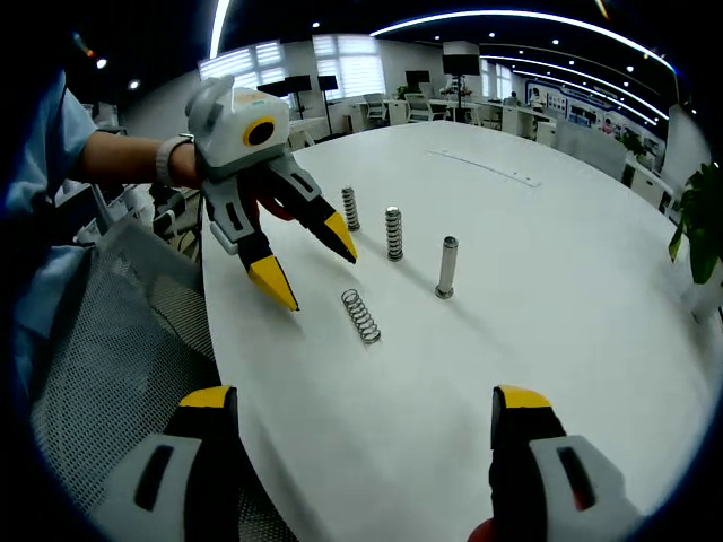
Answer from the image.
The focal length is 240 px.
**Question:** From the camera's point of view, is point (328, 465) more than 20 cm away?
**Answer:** No.

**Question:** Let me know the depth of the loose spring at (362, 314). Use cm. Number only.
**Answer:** 20.5

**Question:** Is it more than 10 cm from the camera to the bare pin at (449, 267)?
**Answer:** Yes.

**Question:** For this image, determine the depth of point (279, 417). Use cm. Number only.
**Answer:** 15.1

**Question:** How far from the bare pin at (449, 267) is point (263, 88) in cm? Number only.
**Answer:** 455.4

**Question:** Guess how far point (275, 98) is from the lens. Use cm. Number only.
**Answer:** 13.1

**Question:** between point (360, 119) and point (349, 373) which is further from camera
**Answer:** point (360, 119)

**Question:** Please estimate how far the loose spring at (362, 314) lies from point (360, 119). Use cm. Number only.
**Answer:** 477.6

